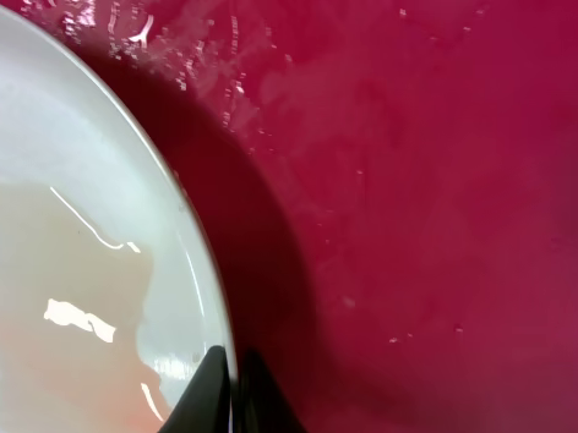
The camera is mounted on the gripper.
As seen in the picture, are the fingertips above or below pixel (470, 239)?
below
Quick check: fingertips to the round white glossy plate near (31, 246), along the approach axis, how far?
26 millimeters
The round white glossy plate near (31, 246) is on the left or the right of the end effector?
left
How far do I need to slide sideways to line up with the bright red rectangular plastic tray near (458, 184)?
right 45 millimeters
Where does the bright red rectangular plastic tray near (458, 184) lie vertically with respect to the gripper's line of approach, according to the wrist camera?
up 44 millimeters
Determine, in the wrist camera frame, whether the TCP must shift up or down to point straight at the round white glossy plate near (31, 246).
up
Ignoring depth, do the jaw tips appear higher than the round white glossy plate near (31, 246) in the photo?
no
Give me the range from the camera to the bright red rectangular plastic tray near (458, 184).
79 millimeters
